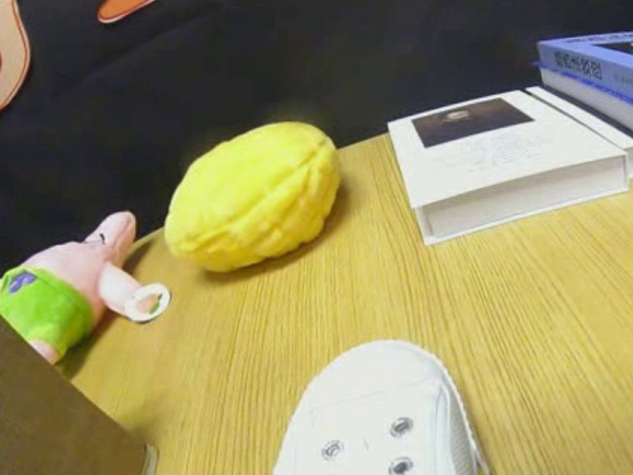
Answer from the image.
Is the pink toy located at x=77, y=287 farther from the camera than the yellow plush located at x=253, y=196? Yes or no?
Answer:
Yes.
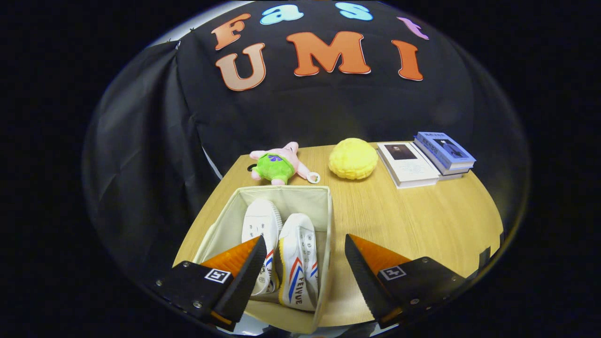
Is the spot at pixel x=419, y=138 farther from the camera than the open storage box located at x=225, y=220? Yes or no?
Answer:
Yes.
